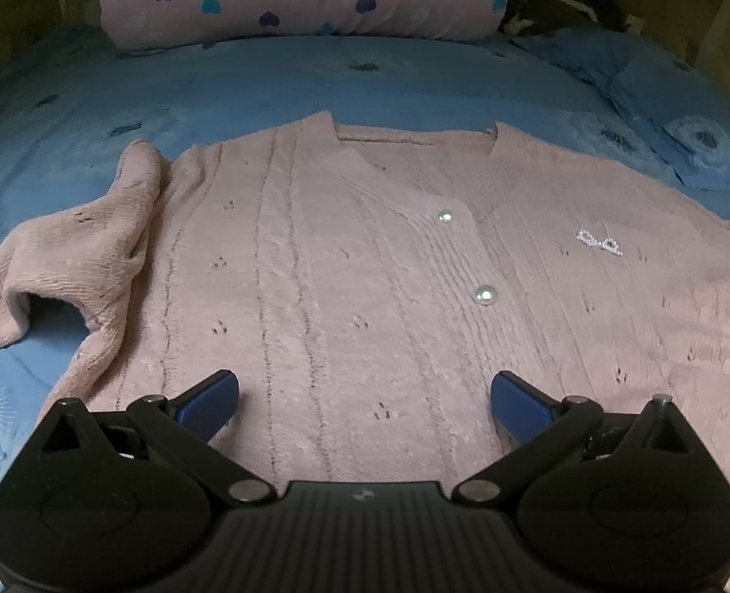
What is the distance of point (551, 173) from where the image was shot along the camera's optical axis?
0.297m

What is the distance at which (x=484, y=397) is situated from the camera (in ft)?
0.537

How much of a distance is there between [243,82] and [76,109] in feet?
0.892

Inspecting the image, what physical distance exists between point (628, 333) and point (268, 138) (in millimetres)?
304

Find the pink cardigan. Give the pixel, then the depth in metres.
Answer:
(366, 270), 0.215 metres

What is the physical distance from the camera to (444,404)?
0.533 ft

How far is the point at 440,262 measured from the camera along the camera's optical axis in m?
0.219

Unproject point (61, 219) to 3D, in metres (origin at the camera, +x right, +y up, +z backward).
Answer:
(-0.166, 0.041, -0.163)

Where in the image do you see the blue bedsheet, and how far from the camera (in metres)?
(80, 113), 0.403 metres

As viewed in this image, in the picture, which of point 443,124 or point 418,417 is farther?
point 443,124

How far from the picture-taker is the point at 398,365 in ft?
0.575

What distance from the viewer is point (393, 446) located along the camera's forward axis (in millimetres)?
149

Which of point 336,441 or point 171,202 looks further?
point 171,202

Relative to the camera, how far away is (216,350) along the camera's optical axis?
0.175 meters

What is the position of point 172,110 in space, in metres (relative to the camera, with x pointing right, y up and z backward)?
(-0.229, 0.219, -0.383)

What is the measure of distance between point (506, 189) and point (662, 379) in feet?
0.588

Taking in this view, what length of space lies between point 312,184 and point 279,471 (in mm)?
197

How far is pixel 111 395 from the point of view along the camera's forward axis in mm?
151

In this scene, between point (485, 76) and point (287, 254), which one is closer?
point (287, 254)
